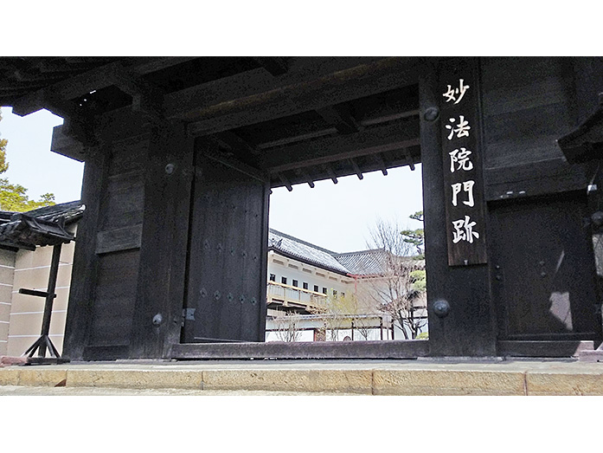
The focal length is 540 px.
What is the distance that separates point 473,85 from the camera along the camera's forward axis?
167 inches

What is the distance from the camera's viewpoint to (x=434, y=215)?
414cm

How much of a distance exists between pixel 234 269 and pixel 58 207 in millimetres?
2511

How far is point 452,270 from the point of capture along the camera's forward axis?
3.99m

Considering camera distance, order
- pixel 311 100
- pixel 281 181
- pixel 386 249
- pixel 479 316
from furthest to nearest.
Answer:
pixel 386 249, pixel 281 181, pixel 311 100, pixel 479 316

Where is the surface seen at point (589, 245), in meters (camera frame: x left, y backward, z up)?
(-2.00, -3.72, -0.13)

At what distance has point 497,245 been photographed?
4066mm

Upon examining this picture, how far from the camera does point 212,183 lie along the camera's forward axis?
246 inches

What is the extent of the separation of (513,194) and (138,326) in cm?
370

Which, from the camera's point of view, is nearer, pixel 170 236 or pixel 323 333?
pixel 170 236

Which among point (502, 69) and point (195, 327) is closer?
point (502, 69)

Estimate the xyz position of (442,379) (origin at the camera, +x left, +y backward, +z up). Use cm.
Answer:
(-63, -239, -68)

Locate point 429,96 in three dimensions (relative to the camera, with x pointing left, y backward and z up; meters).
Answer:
(-1.05, -4.38, 1.06)

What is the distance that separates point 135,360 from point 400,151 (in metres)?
4.10

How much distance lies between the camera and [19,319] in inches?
263

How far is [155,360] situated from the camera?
511 centimetres

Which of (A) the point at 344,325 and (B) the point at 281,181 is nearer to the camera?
(B) the point at 281,181

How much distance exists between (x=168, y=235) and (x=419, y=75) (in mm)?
2880

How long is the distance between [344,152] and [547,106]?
2854 mm

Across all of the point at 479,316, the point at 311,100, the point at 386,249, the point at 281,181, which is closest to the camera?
the point at 479,316

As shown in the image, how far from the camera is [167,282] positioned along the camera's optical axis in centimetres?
533

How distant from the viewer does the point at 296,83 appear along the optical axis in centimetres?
497

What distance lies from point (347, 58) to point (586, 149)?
7.40ft
